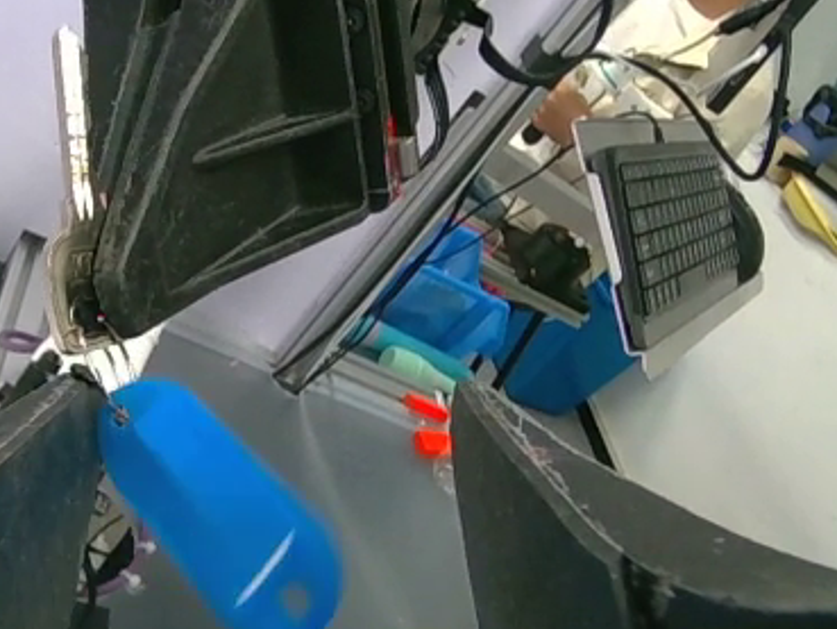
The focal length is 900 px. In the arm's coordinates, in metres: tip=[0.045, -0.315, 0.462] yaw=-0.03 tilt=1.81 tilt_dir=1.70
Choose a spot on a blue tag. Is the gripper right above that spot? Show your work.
Blue tag: at (225, 521)
Going straight down, the gripper lands: below the picture
Gap right in the picture ≈ -0.002 m
Gap up in the picture ≈ -0.022 m (as if seen from straight overhead; perspective puts the point's pixel above the landing spot)
Picture right, in the arm's axes = (cos(yaw), sin(yaw)) = (cos(-0.03), sin(-0.03)) = (1.000, -0.030)
Picture up, in the arm's axes = (-sin(yaw), cos(yaw)) = (0.030, 1.000)
Move = gap right × picture right + gap up × picture up = -0.002 × (1.000, -0.030) + (-0.022) × (0.030, 1.000) = (-0.003, -0.022) m
New position = tip + move = (0.045, -0.315) + (-0.003, -0.022) = (0.042, -0.337) m
Distance to move = √((-0.003)² + (-0.022)²) = 0.022 m
Lined up (within 0.02 m)? 0.022 ≥ 0.02, so no
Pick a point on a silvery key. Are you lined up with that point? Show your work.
Silvery key: at (69, 128)
Going straight down, the gripper lands: below the picture
Gap right in the picture ≈ -0.049 m
Gap up in the picture ≈ 0.037 m
Picture right, in the arm's axes = (cos(yaw), sin(yaw)) = (cos(-0.03), sin(-0.03)) = (1.000, -0.030)
Picture up, in the arm's axes = (-sin(yaw), cos(yaw)) = (0.030, 1.000)
Move = gap right × picture right + gap up × picture up = -0.049 × (1.000, -0.030) + 0.037 × (0.030, 1.000) = (-0.048, 0.038) m
New position = tip + move = (0.045, -0.315) + (-0.048, 0.038) = (-0.003, -0.277) m
Distance to move = √((-0.048)² + 0.038²) = 0.061 m
Lined up (within 0.02 m)? 0.061 ≥ 0.02, so no
